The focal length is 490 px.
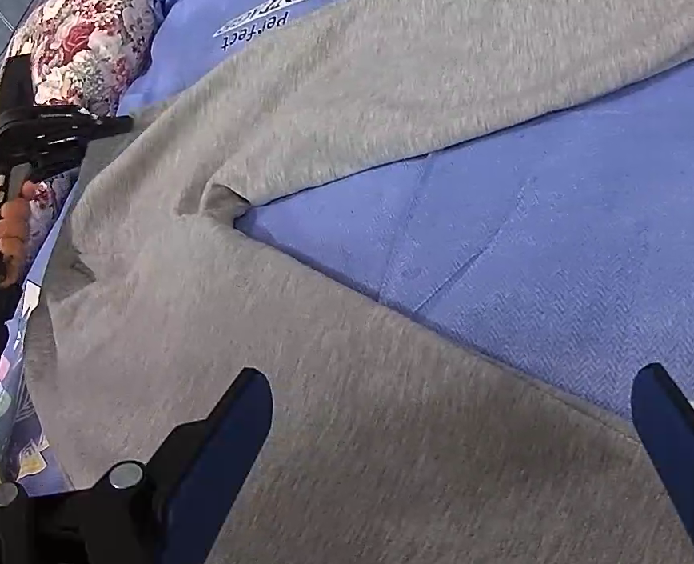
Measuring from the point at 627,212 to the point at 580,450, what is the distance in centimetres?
10.6

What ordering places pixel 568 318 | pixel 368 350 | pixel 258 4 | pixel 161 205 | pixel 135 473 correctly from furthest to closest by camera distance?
pixel 258 4 > pixel 161 205 > pixel 368 350 > pixel 568 318 > pixel 135 473

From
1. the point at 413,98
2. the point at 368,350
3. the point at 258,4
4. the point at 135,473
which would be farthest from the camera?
the point at 258,4

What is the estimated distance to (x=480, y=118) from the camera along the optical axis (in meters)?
0.252

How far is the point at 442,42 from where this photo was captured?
0.978 ft

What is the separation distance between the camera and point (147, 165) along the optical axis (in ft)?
1.307

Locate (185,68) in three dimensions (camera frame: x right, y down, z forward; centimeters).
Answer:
(-21.4, -25.7, 55.6)

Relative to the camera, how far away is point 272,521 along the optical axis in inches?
8.31

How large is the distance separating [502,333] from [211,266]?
17.9cm

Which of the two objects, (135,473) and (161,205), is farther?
(161,205)

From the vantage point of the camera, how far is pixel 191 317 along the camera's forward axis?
0.292 metres

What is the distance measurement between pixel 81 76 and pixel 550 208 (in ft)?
2.412

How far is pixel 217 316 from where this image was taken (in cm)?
27.9

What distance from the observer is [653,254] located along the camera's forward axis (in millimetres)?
174

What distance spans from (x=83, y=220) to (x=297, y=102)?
0.239m

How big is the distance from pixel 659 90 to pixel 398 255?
0.537 ft

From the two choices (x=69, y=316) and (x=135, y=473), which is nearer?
(x=135, y=473)

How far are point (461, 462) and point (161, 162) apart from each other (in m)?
0.342

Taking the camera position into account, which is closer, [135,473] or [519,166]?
[135,473]

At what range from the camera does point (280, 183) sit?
32.6 centimetres

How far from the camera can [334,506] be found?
200 millimetres

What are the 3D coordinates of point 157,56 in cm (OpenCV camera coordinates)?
(-30.5, -32.7, 65.8)

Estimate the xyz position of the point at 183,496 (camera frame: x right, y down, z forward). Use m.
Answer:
(-0.031, 0.038, 0.079)
